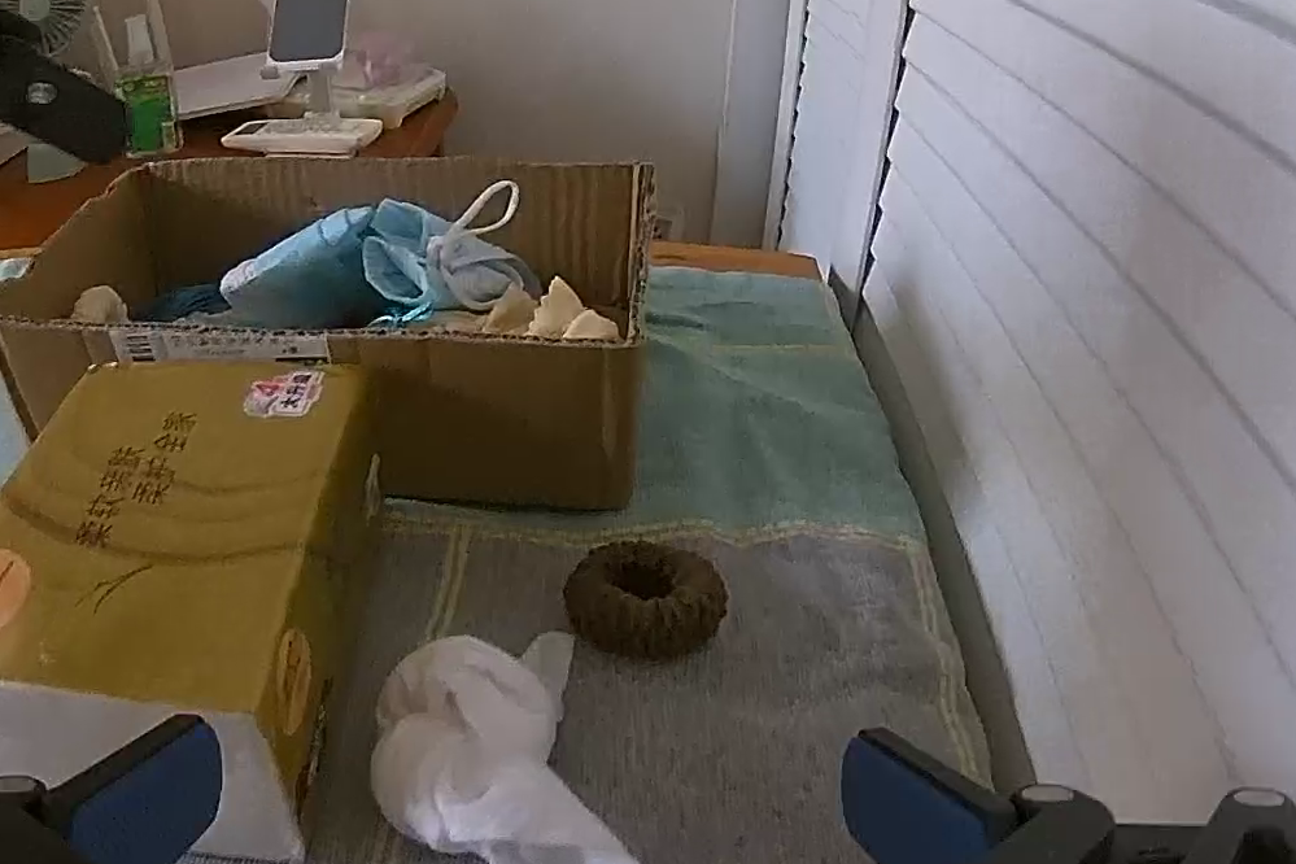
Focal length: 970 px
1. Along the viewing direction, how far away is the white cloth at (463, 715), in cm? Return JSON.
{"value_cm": 21.1}
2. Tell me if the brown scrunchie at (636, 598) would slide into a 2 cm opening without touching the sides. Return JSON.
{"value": false}
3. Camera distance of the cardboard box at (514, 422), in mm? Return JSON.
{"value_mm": 287}
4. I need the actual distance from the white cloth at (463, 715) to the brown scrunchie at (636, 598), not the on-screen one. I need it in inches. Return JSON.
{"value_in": 2.3}
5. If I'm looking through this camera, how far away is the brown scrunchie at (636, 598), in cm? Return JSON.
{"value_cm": 24.6}
